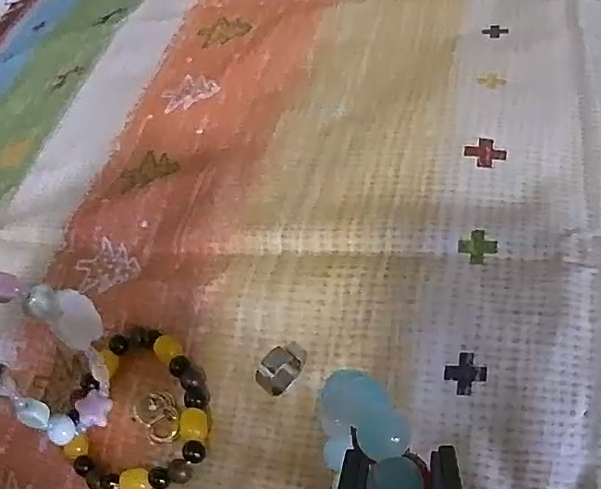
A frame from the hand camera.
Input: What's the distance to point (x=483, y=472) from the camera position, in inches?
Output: It's 7 inches away.
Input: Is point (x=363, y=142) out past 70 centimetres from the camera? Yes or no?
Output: No.
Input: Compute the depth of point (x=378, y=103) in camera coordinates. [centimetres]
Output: About 31 centimetres.
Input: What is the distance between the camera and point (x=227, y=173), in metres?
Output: About 0.31 metres.
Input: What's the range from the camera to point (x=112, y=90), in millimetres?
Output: Approximately 399 millimetres.
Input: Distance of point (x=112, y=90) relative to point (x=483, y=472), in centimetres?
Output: roughly 36 centimetres
